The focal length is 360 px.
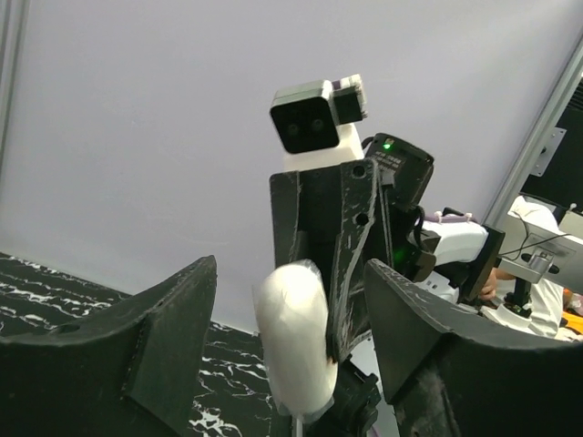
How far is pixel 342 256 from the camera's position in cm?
18.9

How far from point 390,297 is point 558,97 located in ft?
2.629

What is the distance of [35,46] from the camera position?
0.680 m

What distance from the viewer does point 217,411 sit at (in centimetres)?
53.6

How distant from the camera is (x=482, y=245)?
512mm

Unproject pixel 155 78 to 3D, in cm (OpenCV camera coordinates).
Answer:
(-27.1, -28.2, 69.5)

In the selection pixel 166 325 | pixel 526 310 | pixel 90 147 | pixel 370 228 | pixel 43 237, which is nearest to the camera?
pixel 166 325

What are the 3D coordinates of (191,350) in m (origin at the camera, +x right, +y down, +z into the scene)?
(-0.034, 0.043, 0.118)

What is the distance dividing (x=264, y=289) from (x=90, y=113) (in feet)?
2.419

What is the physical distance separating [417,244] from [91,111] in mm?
689

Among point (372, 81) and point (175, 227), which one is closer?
point (372, 81)

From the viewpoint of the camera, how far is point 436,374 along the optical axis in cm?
7.7

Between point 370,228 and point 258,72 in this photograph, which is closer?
point 370,228

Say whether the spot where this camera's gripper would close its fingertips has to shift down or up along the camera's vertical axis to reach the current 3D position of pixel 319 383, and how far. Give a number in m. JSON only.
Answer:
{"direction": "down", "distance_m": 0.048}

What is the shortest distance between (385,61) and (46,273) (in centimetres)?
79.1

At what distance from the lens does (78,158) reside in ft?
2.416

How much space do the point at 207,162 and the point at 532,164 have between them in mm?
671

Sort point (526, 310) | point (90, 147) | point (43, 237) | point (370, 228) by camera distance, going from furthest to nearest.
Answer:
point (526, 310) > point (43, 237) > point (90, 147) > point (370, 228)

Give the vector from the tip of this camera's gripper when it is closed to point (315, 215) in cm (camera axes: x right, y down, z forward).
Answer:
(1.7, -2.4, 8.8)

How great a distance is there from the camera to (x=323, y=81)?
0.233 metres

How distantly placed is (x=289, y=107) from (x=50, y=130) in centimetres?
70.5

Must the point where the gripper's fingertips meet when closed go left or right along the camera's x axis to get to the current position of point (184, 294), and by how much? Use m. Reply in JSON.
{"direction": "left", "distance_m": 0.032}

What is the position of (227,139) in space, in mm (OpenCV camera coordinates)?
(-134, -168, 725)

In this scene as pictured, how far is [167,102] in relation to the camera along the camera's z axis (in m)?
0.707

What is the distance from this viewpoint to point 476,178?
29.42 inches

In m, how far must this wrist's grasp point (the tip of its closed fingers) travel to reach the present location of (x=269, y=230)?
0.629

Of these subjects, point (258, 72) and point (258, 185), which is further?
point (258, 185)
